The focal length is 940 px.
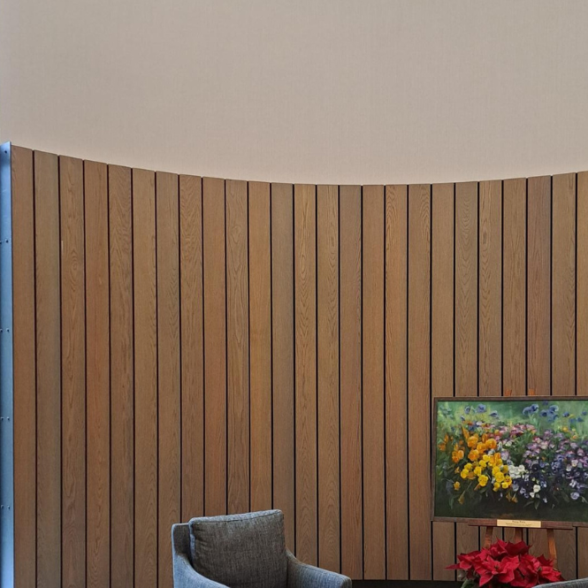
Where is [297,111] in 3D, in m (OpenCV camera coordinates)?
(0.02, -1.23, 6.38)

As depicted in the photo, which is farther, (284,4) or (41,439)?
(284,4)

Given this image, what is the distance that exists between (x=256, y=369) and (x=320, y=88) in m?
1.96

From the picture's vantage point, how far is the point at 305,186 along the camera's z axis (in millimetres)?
6157

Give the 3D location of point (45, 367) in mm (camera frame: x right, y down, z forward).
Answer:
(-1417, 418, 5387)

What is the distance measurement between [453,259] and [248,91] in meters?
1.76

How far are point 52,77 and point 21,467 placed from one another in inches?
90.2

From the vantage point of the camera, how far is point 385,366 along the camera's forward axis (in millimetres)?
6142

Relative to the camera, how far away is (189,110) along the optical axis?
6122 mm

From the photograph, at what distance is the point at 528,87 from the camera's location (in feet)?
20.5

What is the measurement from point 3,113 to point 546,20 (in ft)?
11.6

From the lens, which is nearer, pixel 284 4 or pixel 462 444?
pixel 462 444

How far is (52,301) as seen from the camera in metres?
5.42

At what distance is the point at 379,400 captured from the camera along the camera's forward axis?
613 centimetres

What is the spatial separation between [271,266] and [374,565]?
6.70 ft

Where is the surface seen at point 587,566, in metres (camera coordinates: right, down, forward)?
(1.78, 1.66, 5.72)

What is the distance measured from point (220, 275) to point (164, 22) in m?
1.68

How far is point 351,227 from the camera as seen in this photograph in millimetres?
6187

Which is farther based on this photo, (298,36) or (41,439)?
(298,36)

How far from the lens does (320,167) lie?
640cm

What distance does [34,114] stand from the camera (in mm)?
5558
